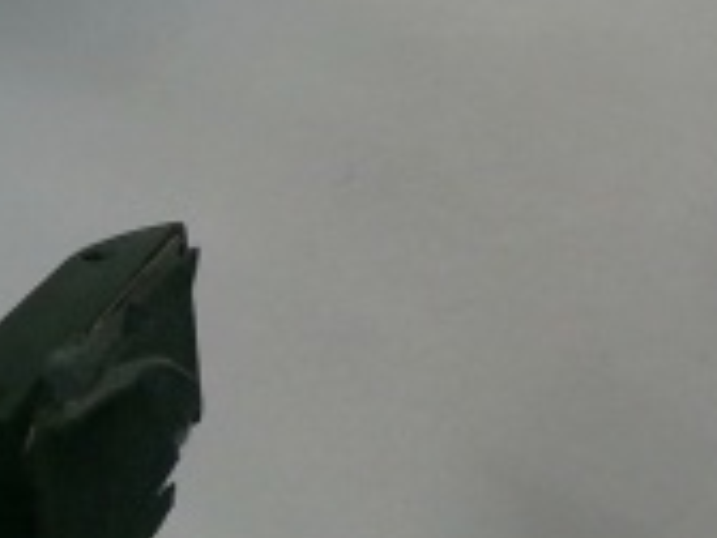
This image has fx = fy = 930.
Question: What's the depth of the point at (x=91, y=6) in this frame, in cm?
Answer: 20.9 cm.

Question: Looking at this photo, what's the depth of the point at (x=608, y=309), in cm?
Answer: 16.7 cm.

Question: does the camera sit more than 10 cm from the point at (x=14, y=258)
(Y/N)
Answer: Y.

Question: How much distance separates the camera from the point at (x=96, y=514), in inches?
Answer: 3.1 in.

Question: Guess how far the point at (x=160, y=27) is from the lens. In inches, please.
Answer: 8.0 in.

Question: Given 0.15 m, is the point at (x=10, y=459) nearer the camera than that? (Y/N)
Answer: Y.

